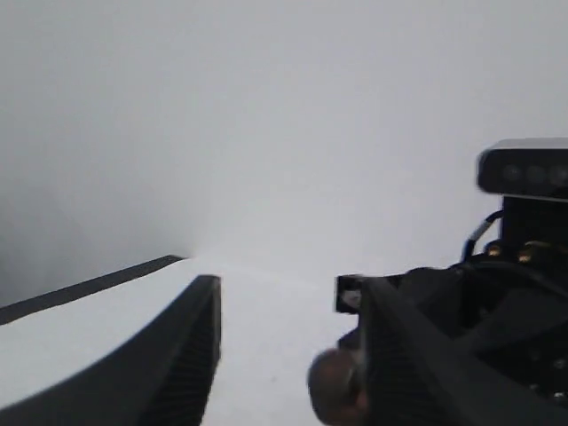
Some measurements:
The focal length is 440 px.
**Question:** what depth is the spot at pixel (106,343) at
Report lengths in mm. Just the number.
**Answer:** 506

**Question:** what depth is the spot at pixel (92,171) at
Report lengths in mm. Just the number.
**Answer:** 906

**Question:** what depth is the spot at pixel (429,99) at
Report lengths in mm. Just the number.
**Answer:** 633

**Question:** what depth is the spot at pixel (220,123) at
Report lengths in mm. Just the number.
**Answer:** 775

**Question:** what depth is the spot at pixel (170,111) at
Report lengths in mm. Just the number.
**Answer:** 814

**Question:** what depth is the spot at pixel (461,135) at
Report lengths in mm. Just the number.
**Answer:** 625

